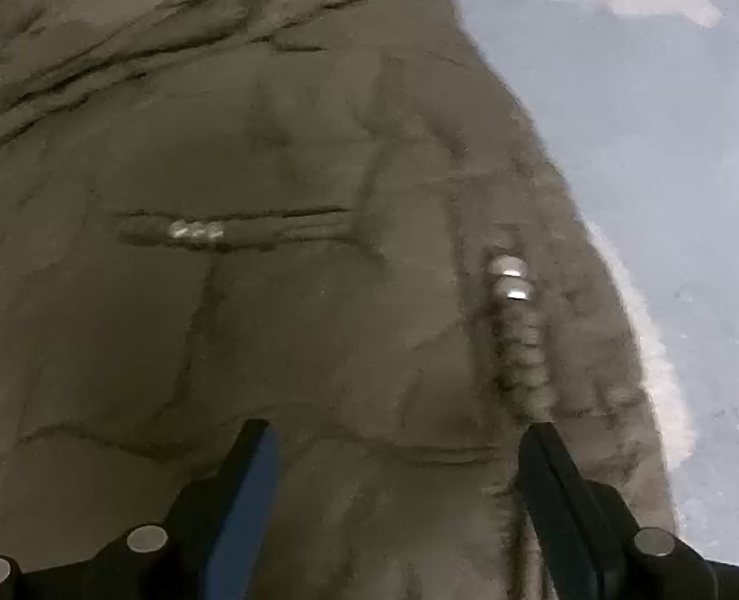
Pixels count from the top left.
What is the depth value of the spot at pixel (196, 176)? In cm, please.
23.8 centimetres
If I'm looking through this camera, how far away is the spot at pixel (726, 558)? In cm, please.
13.3 centimetres
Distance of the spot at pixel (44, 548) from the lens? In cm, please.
15.5 centimetres
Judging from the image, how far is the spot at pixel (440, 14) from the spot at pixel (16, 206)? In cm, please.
26.6 centimetres
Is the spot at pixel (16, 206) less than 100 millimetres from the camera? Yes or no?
No
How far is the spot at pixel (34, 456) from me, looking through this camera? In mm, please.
176 millimetres
